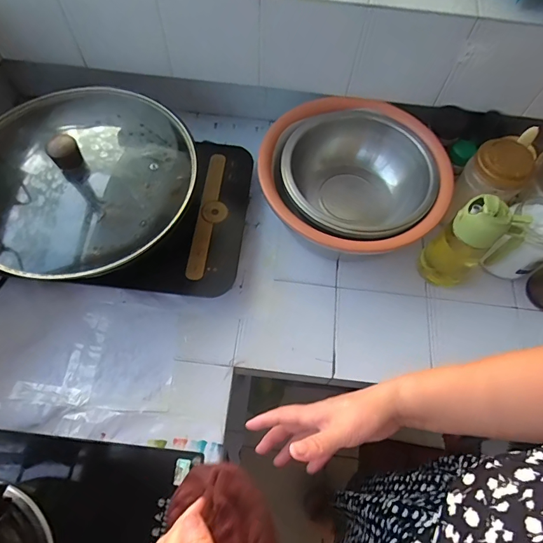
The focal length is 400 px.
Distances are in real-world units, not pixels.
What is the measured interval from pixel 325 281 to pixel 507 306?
303 millimetres

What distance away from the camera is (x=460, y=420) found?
0.379 meters

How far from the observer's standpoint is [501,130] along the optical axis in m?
0.688

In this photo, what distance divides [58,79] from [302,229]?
569 millimetres

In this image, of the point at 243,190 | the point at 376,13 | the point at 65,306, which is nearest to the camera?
the point at 376,13

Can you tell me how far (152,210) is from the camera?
0.654 m

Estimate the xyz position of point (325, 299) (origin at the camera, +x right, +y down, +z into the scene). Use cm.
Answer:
(9.0, 4.7, 66.0)

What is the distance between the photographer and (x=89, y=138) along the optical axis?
2.464ft

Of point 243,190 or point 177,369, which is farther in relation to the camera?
point 243,190

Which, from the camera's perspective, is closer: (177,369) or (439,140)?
(177,369)

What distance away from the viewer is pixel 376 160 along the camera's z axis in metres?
0.677

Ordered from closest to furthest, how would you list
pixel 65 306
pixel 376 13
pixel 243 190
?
1. pixel 376 13
2. pixel 65 306
3. pixel 243 190

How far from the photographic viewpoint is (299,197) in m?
0.588

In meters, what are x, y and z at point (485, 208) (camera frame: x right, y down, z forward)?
(0.279, -0.083, 0.519)

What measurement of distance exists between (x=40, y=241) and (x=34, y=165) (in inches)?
5.10

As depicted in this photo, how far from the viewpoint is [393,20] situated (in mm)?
545

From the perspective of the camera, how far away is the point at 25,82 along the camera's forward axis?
0.755 metres

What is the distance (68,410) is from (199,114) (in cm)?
59.6

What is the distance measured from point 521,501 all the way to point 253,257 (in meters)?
0.497

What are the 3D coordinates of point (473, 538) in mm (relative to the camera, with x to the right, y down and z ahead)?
(131, 173, 257)

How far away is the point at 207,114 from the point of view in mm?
824

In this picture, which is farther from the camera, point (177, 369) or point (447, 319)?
point (447, 319)

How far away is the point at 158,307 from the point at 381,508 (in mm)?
416
